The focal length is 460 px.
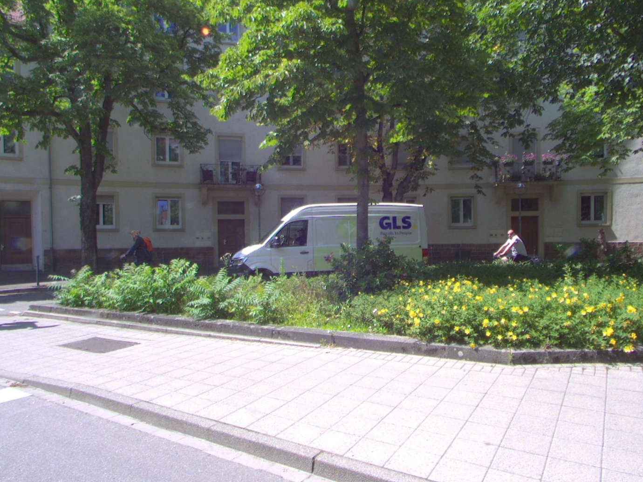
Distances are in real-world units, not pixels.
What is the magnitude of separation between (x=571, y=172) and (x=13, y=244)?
1054 inches

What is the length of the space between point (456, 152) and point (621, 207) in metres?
17.8

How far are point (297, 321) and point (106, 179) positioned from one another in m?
17.8

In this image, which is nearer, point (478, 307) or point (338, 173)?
point (478, 307)

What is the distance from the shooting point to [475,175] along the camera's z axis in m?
20.4

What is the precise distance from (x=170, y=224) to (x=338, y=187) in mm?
8746

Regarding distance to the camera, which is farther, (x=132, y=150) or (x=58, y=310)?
(x=132, y=150)

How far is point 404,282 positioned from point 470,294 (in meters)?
1.97

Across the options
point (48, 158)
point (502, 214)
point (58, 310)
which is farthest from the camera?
point (502, 214)

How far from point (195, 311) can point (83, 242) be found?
1260 cm

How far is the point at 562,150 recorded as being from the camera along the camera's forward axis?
19.3 meters

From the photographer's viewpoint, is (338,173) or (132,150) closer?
(132,150)

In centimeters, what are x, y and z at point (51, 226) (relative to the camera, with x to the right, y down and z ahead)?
(-1201, -62, 2039)

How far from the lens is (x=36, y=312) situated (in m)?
9.84

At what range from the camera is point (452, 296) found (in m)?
5.88

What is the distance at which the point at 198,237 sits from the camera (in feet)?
75.4

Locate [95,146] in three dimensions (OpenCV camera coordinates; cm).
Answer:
(-1057, -422, 2147)

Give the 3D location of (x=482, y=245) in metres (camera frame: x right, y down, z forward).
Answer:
(8.48, 0.24, 24.01)

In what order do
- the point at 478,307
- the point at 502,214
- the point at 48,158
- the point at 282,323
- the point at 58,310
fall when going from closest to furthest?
the point at 478,307 < the point at 282,323 < the point at 58,310 < the point at 48,158 < the point at 502,214

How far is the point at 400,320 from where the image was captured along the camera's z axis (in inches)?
230

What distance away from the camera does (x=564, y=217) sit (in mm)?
23260

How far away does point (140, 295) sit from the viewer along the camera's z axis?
884 cm

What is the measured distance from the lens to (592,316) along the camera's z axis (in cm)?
506
